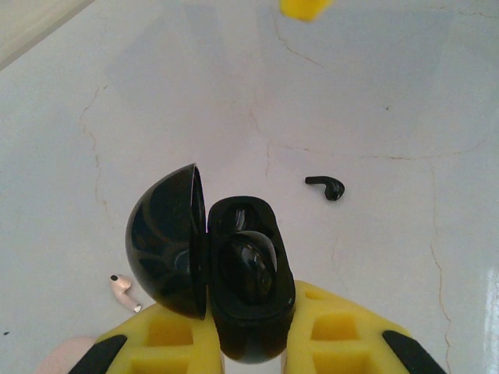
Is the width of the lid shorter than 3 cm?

yes

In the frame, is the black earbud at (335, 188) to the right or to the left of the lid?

right

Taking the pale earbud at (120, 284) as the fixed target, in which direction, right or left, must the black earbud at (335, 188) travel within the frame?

left

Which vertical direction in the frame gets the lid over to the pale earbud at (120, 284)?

down

